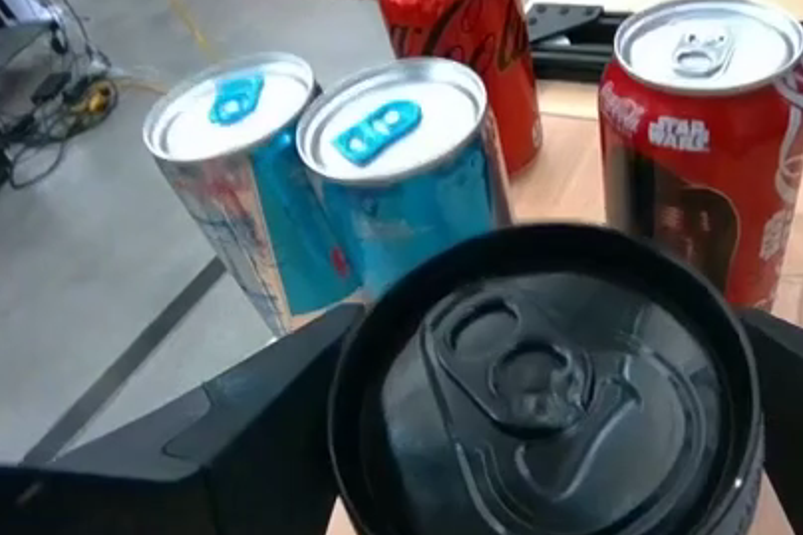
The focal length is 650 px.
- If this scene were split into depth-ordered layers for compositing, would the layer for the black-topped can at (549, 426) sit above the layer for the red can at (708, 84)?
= yes
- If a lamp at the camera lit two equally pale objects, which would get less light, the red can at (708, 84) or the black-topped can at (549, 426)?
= the red can
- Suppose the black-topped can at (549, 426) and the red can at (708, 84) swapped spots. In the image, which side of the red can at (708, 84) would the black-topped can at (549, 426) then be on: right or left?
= right
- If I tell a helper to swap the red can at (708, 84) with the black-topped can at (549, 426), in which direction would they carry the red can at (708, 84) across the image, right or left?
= left
